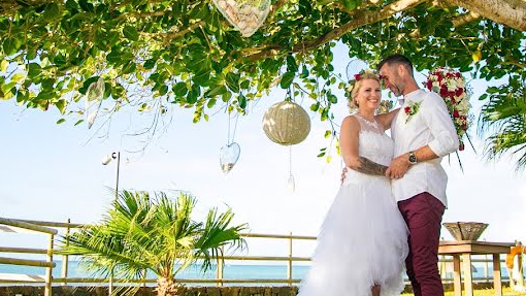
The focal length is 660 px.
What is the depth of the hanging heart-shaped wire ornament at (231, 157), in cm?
627.3
